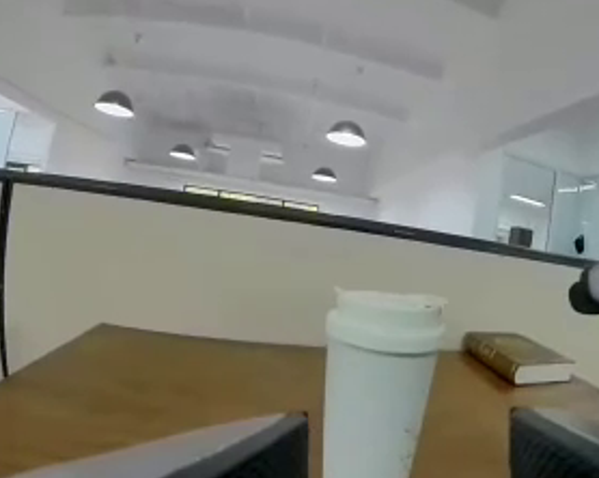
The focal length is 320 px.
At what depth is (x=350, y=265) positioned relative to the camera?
2.304ft

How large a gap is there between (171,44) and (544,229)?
589.5cm

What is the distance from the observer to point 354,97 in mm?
5047

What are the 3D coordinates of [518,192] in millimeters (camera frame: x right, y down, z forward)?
(2764, -658, 3529)

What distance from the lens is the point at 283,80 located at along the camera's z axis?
505.4cm

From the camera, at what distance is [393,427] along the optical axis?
7.90 inches

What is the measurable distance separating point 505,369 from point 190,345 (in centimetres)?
61.0

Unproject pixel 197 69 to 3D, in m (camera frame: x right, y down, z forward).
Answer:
(-1.742, -2.640, 5.146)

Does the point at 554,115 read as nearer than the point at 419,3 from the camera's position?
Yes

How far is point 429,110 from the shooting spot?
4.751m

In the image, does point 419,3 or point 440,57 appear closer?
point 419,3

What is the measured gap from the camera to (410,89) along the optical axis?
14.639ft

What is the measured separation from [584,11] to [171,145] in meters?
6.501

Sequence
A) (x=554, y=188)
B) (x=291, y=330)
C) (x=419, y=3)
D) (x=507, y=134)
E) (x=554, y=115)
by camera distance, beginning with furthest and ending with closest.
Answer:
(x=554, y=188), (x=419, y=3), (x=507, y=134), (x=554, y=115), (x=291, y=330)

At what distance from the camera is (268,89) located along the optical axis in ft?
17.286

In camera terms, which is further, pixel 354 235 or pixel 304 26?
pixel 304 26

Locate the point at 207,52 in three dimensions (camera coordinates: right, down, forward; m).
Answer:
(-1.465, -2.673, 4.664)

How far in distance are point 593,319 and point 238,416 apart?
41.67 inches

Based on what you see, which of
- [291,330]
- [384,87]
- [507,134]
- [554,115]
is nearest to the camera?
[291,330]

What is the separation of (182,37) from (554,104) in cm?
471.8

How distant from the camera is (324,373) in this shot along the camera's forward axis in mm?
551

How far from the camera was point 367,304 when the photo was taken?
0.674 ft

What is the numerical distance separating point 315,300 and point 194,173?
6166 mm
